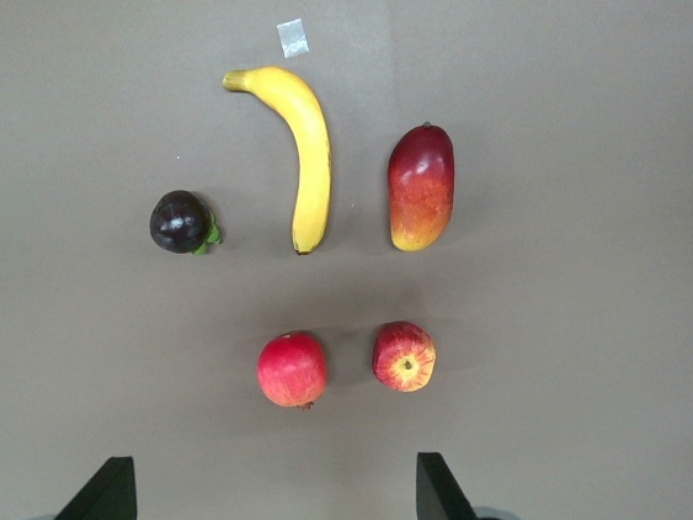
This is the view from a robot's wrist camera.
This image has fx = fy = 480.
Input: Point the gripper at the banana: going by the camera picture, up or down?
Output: Judging by the wrist camera, the tool tip reaches alignment with the banana by moving up.
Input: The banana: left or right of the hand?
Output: The lateral correction needed for the banana is to the left.
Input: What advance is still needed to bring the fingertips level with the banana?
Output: To be level with the banana, the gripper must still advance 289 mm.
